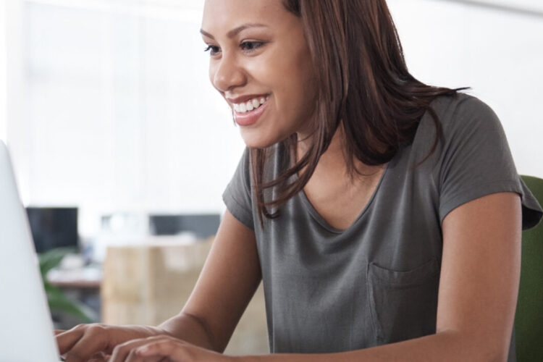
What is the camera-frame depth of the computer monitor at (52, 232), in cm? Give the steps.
Opposite edges: (30, 230), (78, 230)
Actual size across the line of sight ≈ 22.2 cm
Apparent size = 78 - 30 = 48 px
Focal length ≈ 880 px
Depth = focal length * actual size / apparent size = 880 * 22.2 / 48 = 407.0 cm
